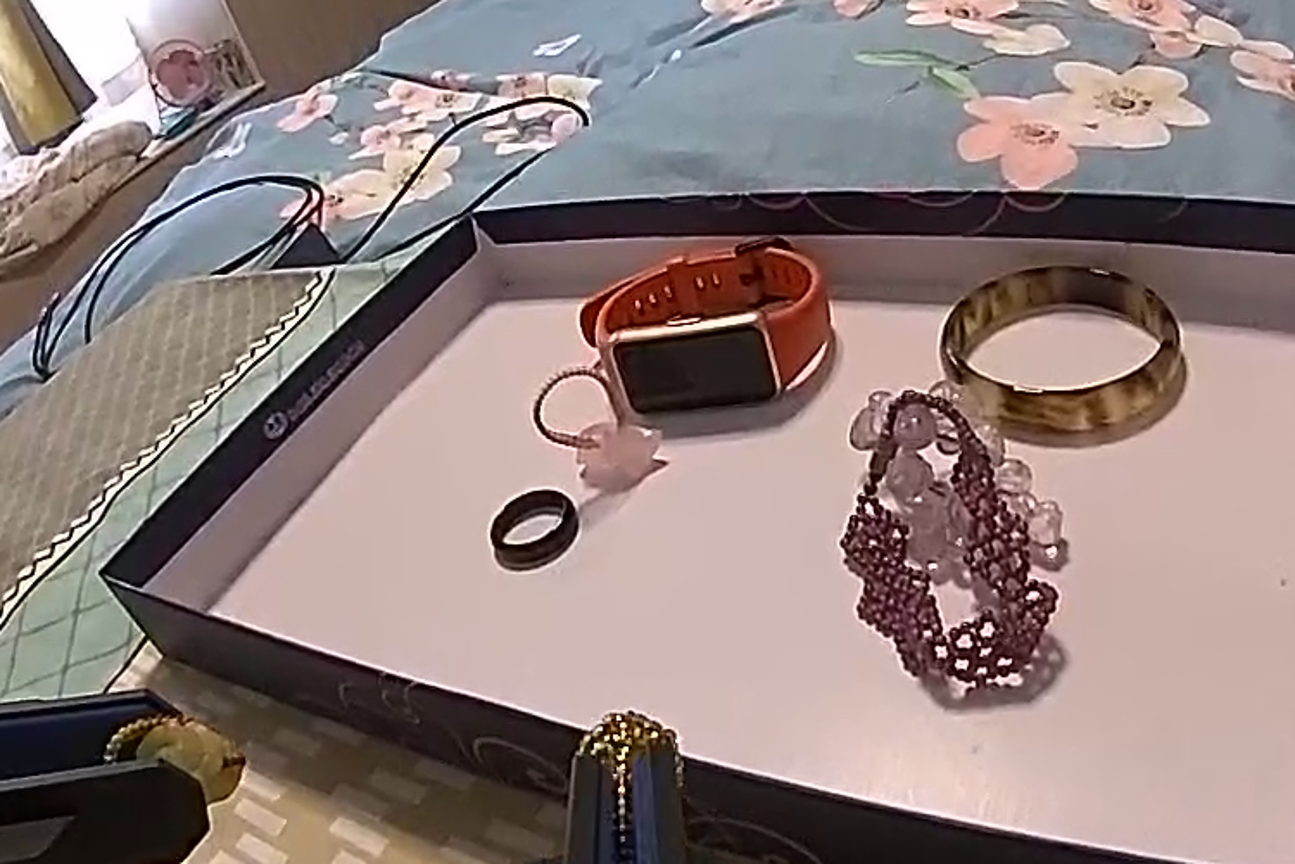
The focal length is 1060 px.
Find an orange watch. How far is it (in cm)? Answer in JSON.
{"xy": [694, 332], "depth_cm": 26.7}
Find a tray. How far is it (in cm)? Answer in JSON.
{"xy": [1212, 799], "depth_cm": 15.5}
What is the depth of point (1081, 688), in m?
0.182
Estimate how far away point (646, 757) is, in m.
0.119
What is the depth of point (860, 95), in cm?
53.0
